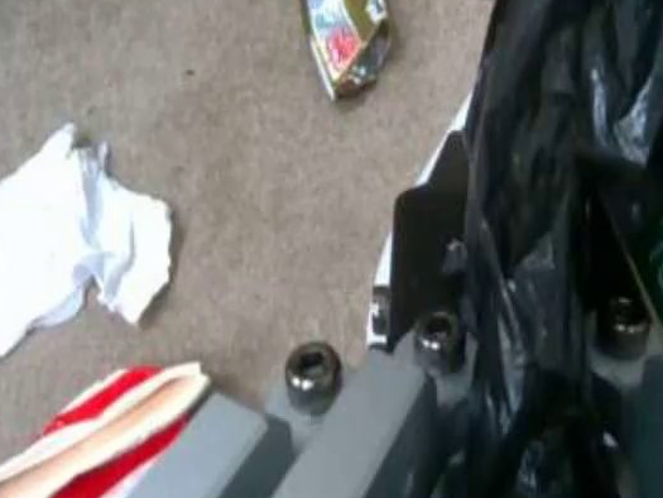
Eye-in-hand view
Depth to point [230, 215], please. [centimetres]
47.6cm

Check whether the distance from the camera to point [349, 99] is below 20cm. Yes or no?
no

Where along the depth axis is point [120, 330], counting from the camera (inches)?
17.9in

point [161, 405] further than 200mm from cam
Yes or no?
yes

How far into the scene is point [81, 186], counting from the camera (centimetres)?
48.6cm

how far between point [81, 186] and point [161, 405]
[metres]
0.182m

